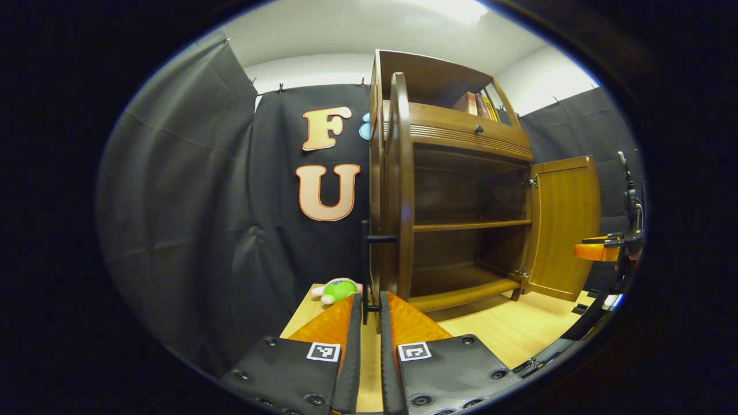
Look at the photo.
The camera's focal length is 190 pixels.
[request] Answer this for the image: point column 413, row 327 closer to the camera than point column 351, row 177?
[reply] Yes.
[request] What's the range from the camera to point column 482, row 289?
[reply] 53.6 centimetres.
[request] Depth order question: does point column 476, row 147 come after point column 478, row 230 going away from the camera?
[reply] No.
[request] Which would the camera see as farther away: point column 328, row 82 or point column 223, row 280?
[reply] Point column 328, row 82.
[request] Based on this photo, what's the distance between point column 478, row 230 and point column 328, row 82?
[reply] 144.0 centimetres.
